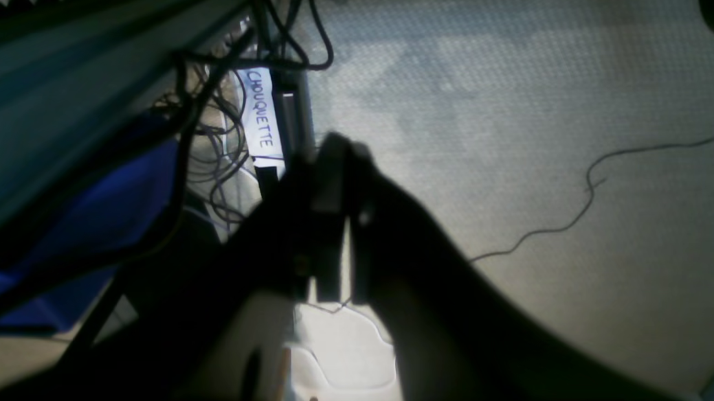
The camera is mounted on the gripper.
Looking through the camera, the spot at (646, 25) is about 23.5 in away.
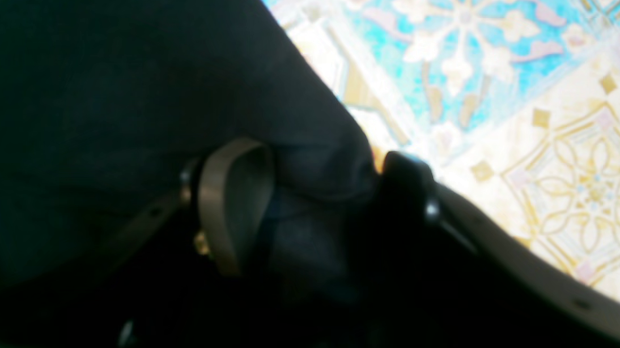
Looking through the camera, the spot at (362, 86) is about 4.9 in away.
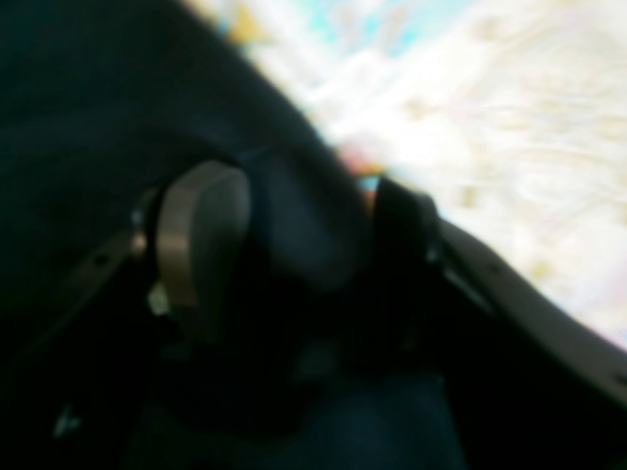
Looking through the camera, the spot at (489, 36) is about 5.2 in away.
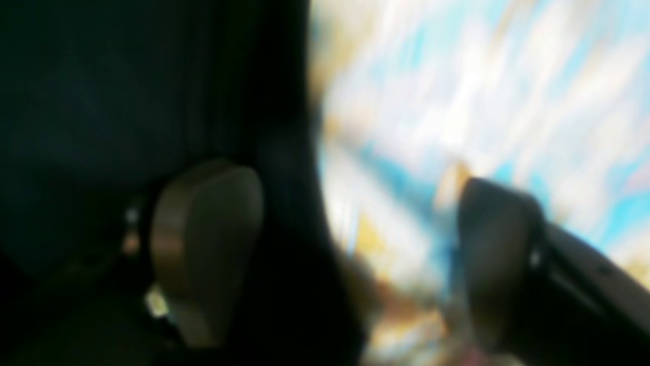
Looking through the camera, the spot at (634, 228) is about 4.5 in away.
